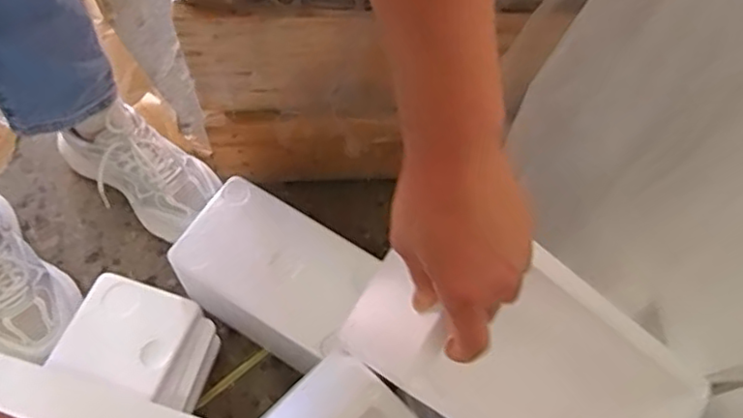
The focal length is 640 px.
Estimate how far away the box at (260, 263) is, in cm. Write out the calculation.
Edges: (173, 244), (336, 343)
Real span: about 21.6 cm
Span in pixels = sqrt((336 - 173)^2 + (343 - 244)^2) = 191 px
Depth = focal length * real span / span in pixels = 640 * 21.6 / 191 = 72.4 cm
